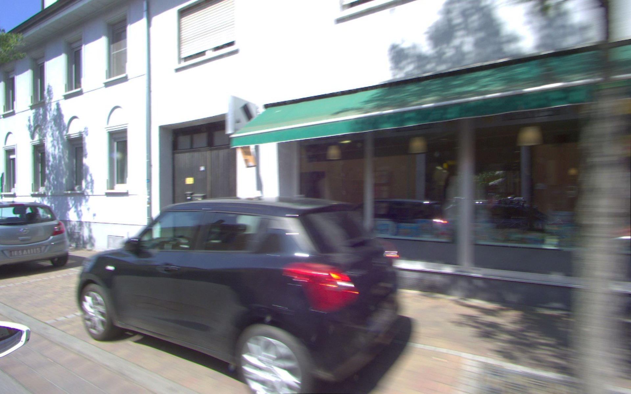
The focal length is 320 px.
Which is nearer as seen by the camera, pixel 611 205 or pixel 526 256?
pixel 611 205

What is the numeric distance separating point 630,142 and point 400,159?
8.16 m

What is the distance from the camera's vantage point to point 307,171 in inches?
268

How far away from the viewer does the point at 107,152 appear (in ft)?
32.0

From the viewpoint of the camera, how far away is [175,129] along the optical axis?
873cm

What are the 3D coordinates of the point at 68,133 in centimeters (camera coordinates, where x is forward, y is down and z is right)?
(1083, -224, -830)

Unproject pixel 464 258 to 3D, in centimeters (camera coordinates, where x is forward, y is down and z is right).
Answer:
(481, 80, 222)

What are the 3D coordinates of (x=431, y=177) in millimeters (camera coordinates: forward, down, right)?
(10073, -772, 3607)

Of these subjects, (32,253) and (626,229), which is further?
(32,253)

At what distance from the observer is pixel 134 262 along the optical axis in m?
3.37

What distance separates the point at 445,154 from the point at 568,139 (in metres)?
3.91

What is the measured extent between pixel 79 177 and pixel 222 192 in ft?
22.2

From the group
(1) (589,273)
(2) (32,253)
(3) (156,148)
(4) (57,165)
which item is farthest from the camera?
(4) (57,165)

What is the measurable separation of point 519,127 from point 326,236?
334cm

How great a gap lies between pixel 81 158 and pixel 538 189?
633 inches

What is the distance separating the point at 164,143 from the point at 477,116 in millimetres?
7739

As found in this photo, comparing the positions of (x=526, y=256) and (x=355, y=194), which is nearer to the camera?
(x=526, y=256)

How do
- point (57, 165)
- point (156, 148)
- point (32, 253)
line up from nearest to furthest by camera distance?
point (32, 253)
point (156, 148)
point (57, 165)

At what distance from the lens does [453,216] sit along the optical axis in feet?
17.4

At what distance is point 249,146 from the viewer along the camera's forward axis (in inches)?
207

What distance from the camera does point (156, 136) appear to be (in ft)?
28.2

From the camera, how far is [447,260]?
194 inches

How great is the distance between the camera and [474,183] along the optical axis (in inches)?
196
